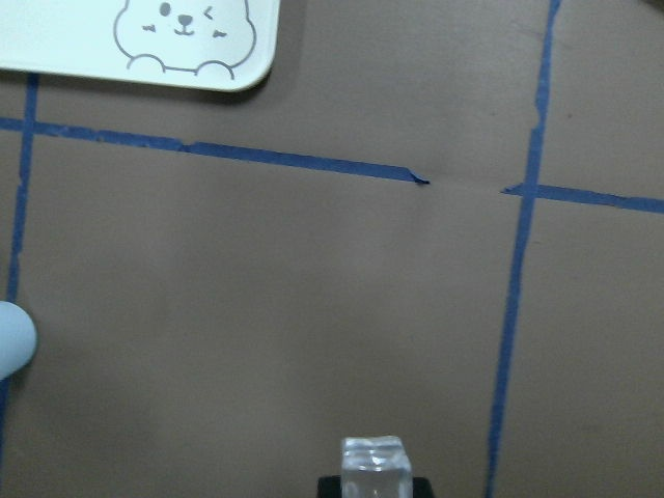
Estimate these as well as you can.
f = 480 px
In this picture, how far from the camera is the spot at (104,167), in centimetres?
38.0

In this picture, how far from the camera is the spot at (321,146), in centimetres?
36.7

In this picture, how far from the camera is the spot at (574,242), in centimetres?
35.5

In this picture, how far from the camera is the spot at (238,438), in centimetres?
37.9

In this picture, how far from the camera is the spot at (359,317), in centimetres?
36.9

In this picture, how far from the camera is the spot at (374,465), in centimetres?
15.4

